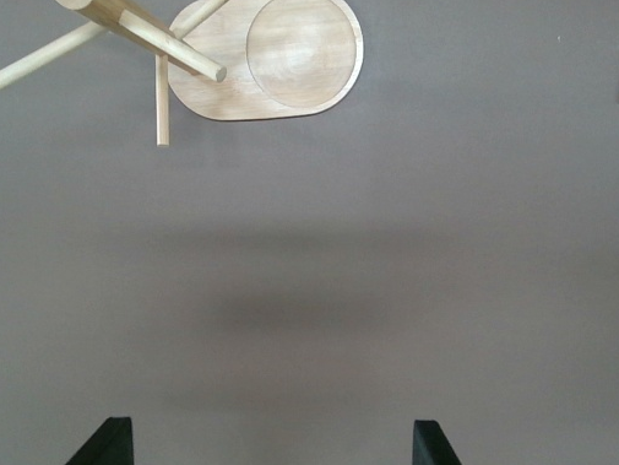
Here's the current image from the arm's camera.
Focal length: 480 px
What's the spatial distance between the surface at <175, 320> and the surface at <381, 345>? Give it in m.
approximately 0.259m
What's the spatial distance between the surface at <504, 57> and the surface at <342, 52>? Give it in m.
approximately 0.179m
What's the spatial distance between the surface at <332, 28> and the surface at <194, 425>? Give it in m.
approximately 0.513m
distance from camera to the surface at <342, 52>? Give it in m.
approximately 0.515m
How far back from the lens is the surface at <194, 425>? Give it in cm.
approximately 61.6cm
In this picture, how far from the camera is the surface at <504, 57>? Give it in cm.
approximately 52.6cm
